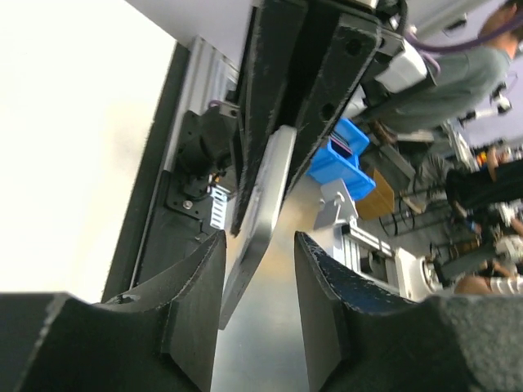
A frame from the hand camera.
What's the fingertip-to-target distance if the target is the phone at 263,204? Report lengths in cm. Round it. approx. 2 centimetres
